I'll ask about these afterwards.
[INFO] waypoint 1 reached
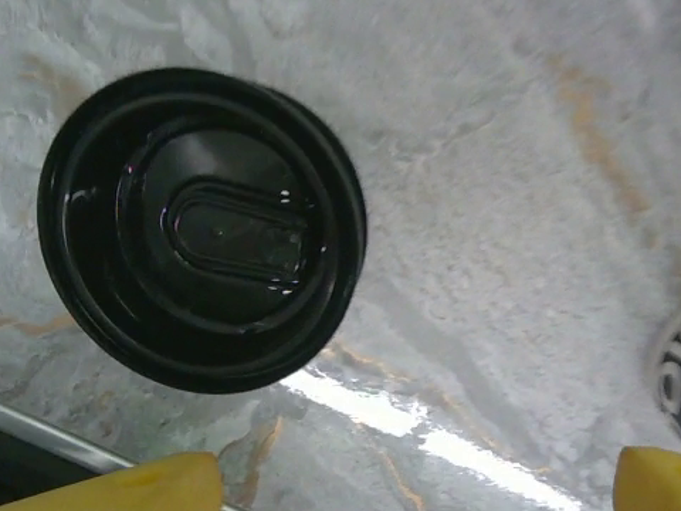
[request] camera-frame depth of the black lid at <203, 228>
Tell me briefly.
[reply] Somewhere near 183 millimetres.
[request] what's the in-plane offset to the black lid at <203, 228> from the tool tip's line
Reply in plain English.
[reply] 69 millimetres to the left and 5 millimetres up, then it's aligned.
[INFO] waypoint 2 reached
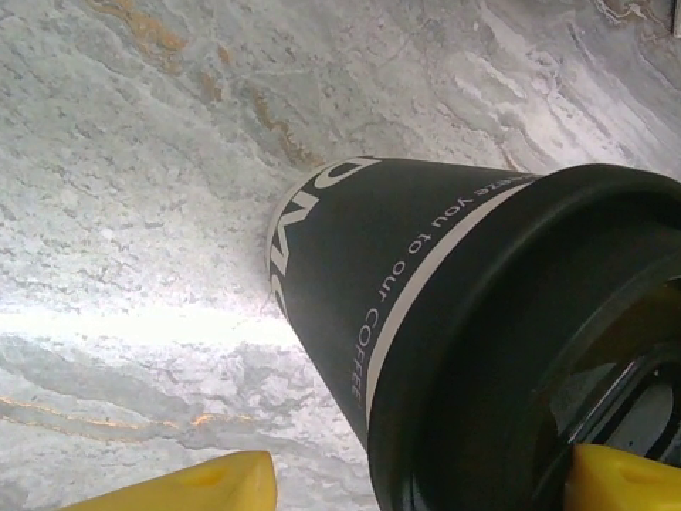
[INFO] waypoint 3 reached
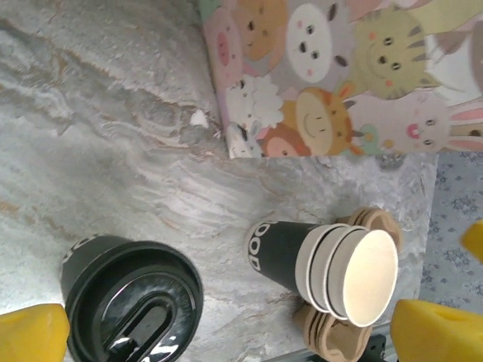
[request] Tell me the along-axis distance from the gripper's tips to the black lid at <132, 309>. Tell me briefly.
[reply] Roughly 69 millimetres ahead of the tips.
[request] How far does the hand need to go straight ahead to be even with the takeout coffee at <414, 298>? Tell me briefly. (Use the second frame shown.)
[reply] Roughly 12 millimetres ahead of the tips.
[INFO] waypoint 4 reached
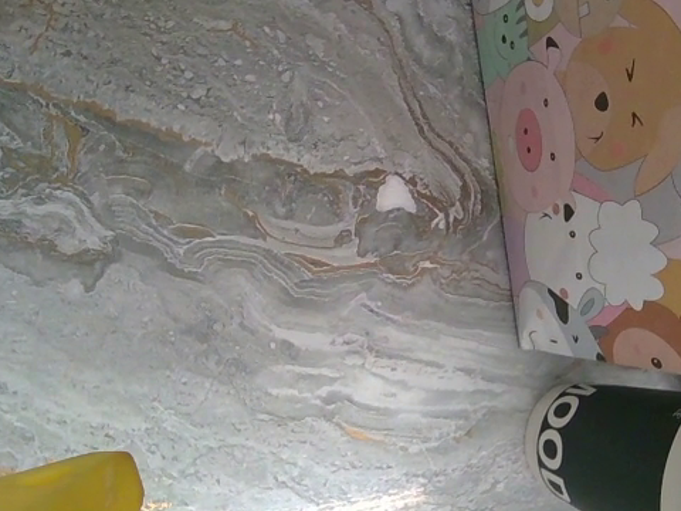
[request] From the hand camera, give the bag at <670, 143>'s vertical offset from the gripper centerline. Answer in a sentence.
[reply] Jog 29 millimetres up.
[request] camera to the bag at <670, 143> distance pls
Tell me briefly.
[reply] Approximately 194 millimetres.
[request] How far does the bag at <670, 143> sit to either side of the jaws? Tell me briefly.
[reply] Something like 89 millimetres to the right.
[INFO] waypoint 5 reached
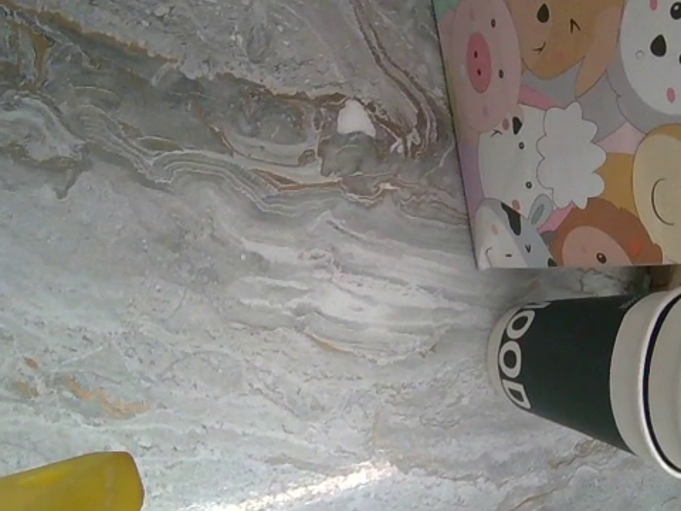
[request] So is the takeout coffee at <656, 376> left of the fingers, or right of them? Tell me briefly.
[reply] Should be right.
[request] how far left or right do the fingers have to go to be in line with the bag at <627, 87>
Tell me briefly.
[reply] Best guess: 80 millimetres to the right.
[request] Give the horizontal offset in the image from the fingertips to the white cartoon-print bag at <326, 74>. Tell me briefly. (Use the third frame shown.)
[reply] Close to 69 millimetres to the right.
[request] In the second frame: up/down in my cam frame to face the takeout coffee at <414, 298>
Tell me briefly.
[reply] Up, in the camera frame.
